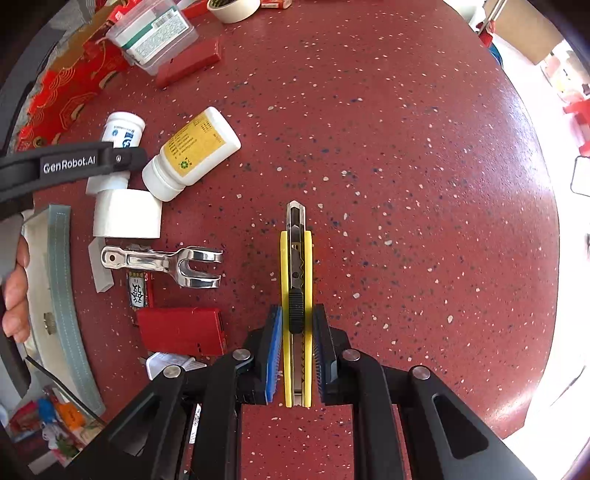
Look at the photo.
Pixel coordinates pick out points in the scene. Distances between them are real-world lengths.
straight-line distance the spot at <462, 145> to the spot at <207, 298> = 26 cm.
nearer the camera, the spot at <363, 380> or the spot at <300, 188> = The spot at <363, 380>.
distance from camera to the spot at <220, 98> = 17 cm.
